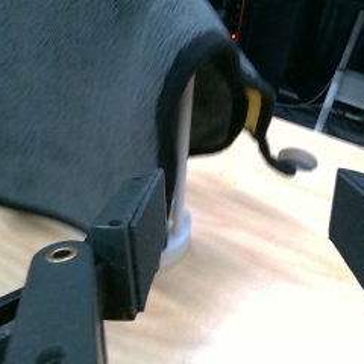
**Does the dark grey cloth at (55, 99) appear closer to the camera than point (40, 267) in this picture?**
Nope

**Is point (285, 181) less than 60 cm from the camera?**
Yep

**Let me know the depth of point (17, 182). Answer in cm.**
23.5

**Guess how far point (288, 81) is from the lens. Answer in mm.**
1961

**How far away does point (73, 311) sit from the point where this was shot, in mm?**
56

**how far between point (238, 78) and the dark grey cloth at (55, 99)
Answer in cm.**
10.6

